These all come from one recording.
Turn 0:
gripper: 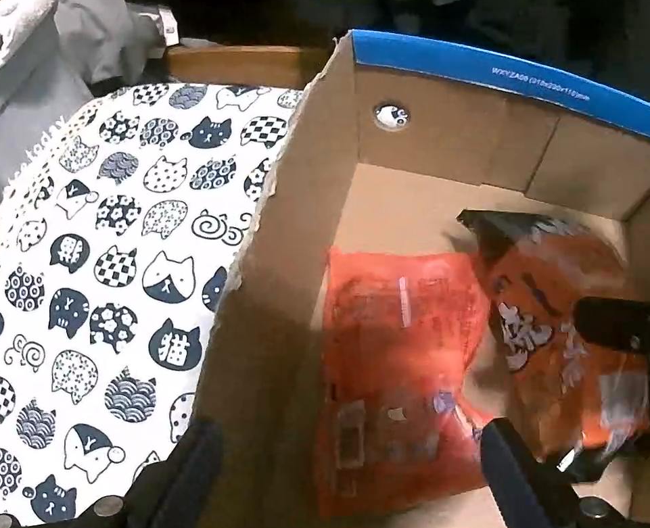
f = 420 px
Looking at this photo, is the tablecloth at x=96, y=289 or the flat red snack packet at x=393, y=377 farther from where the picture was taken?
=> The tablecloth.
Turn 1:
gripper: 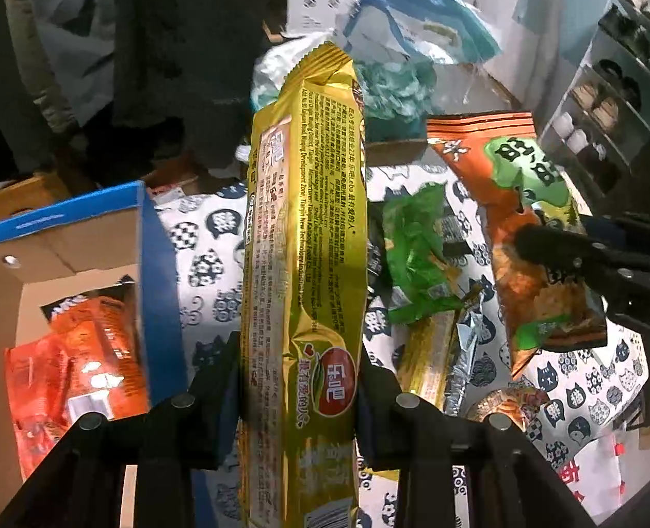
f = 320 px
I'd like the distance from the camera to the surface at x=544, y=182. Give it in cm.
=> 13.9 cm.
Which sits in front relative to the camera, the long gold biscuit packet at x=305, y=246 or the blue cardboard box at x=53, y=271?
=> The long gold biscuit packet.
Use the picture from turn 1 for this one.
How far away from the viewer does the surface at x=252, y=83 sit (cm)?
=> 37.6 cm.
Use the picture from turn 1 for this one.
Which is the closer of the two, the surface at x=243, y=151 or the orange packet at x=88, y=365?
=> The orange packet at x=88, y=365.
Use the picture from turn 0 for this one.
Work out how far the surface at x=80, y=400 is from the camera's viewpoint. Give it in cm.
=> 23.5 cm.
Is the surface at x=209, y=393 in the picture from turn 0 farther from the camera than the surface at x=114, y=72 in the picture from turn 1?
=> No.
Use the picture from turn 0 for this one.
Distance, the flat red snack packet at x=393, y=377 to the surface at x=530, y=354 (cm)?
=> 7.2 cm.
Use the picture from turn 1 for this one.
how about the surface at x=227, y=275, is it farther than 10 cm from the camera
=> Yes.
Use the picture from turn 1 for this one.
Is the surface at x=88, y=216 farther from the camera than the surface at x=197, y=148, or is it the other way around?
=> The surface at x=197, y=148.
